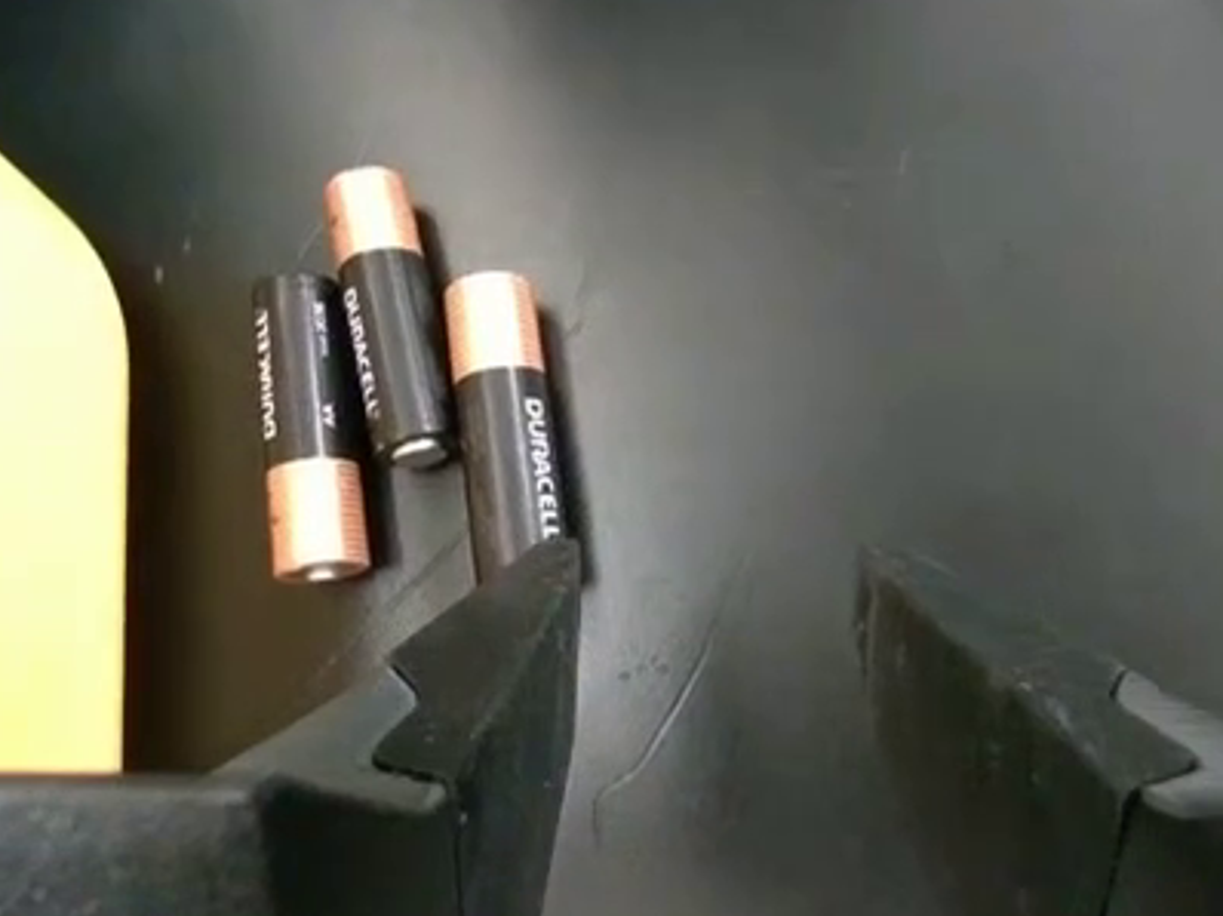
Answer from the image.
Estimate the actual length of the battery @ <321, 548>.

Estimated 4.8 cm.

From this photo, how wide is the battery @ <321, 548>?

I'd estimate 1.4 cm.

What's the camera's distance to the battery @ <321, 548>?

The battery @ <321, 548> sits about 14.8 cm away.

